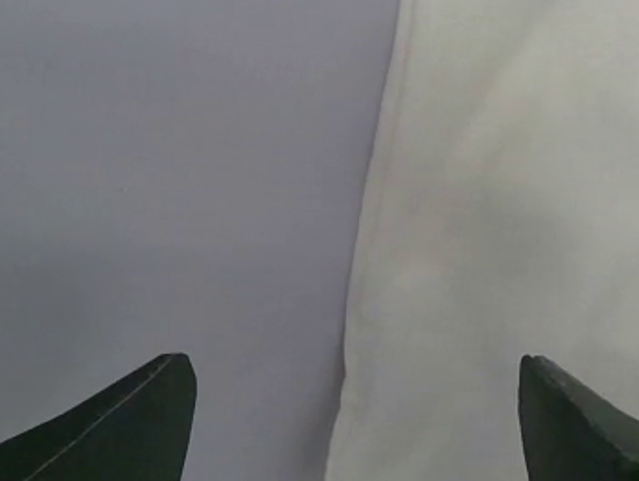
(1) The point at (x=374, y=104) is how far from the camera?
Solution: Roughly 194 millimetres
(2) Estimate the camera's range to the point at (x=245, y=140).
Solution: Roughly 158 millimetres
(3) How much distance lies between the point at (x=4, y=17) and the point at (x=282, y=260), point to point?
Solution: Roughly 96 millimetres
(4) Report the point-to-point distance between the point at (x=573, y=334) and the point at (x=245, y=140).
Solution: Roughly 106 millimetres
